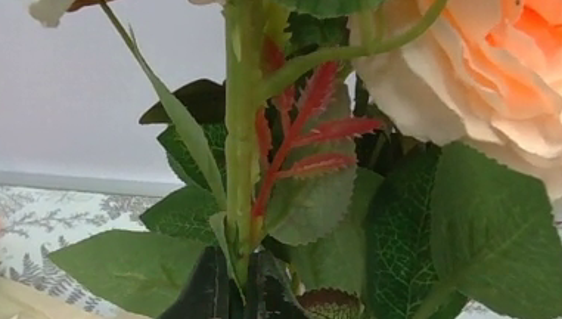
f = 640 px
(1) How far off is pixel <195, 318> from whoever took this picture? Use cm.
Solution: 9.8 centimeters
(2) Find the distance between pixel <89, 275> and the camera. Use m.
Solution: 0.149 meters
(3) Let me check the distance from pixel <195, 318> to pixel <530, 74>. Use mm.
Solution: 69 millimeters
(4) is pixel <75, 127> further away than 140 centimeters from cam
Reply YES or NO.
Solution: NO
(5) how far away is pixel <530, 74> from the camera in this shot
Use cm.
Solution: 11.1 centimeters
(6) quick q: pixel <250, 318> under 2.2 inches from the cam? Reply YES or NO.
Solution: NO
